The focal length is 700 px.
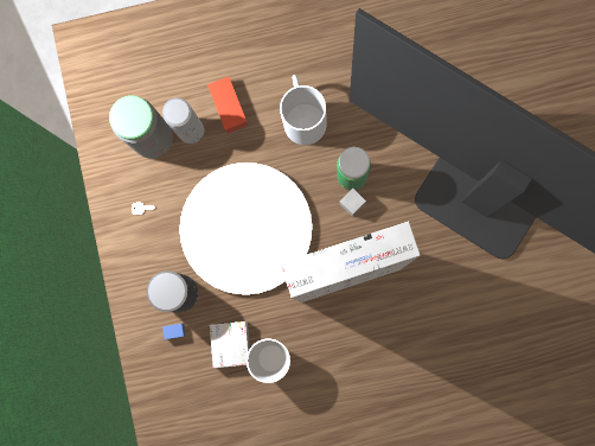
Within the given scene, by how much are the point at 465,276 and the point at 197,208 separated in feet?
1.762

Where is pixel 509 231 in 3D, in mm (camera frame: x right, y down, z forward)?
(407, 17, 1346)

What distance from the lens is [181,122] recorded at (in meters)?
1.279

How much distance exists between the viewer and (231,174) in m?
1.386

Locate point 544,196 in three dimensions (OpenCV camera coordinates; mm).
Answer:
(398, -43, 1129)

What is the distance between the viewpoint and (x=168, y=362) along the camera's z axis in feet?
4.449

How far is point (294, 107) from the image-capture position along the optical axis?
1406 mm

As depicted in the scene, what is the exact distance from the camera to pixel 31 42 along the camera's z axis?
7.963ft

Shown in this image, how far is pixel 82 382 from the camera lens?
185.2cm

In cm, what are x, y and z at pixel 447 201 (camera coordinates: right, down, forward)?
(29.0, -4.2, 136.0)

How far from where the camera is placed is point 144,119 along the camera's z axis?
1.266 meters

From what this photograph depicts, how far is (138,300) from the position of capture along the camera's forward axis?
137.5 cm

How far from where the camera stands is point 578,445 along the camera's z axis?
4.251 feet
